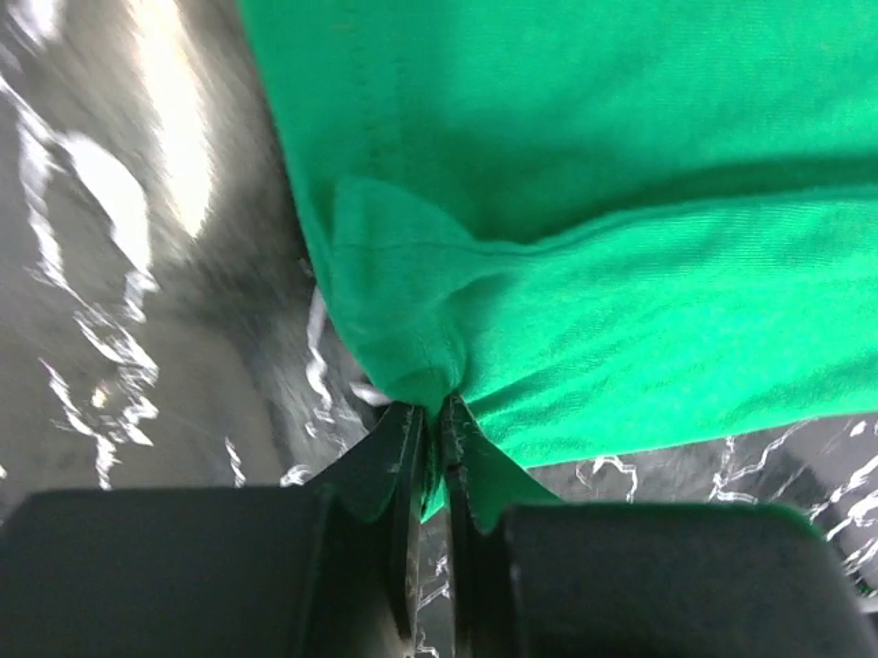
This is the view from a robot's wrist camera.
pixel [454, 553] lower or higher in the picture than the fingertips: lower
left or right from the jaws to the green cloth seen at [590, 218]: right
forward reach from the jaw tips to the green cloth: 1.3 cm
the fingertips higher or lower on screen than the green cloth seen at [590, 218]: lower
